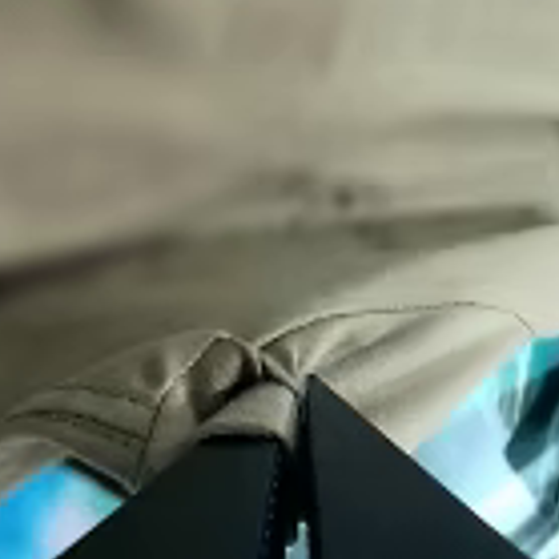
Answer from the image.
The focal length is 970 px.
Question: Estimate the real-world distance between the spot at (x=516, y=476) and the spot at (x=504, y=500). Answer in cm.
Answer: 2.7

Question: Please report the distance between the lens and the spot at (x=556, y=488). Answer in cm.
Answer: 95.2

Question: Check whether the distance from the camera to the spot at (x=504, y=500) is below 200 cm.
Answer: yes

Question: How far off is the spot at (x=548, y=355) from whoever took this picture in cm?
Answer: 86.4

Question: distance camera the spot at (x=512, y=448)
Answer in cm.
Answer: 84.0

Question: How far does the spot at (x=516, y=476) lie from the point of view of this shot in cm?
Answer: 85.9

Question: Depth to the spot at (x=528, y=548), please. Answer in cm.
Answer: 88.9

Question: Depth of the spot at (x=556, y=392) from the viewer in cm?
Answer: 90.9

